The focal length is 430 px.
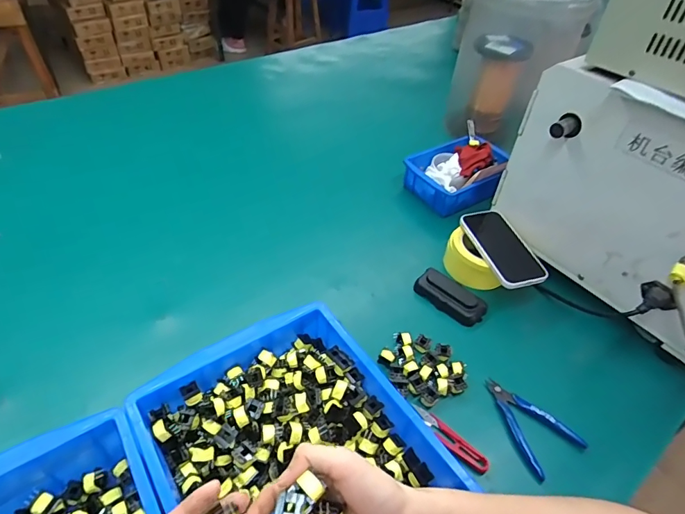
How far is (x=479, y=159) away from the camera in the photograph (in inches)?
29.62

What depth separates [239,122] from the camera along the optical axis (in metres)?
1.088

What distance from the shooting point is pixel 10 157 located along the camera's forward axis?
0.804 meters

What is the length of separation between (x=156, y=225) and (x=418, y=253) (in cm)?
47.0

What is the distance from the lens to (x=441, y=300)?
621 mm

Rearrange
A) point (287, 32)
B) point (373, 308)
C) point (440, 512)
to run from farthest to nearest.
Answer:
point (287, 32)
point (373, 308)
point (440, 512)

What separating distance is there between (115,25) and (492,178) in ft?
7.822

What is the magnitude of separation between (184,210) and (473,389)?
0.586 metres

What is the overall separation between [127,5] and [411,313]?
2467mm

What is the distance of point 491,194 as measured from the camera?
68.7cm

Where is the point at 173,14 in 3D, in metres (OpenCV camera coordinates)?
(-0.926, -1.324, 2.335)

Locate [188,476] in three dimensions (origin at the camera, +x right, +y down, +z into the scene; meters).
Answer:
(-0.149, 0.212, 0.412)

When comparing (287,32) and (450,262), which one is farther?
(287,32)

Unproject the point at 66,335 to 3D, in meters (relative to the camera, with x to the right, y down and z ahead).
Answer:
(-0.429, 0.121, 0.664)

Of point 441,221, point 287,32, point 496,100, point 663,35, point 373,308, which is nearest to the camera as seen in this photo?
point 663,35

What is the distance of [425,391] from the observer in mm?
520

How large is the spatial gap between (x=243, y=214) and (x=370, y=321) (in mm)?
325

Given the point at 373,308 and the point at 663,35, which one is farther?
the point at 373,308

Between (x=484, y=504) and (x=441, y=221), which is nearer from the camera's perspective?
(x=484, y=504)

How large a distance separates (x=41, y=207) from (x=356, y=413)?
65.5 cm

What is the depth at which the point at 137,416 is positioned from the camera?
0.403 metres

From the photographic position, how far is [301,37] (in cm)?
244.0

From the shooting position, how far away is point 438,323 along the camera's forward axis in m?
0.625
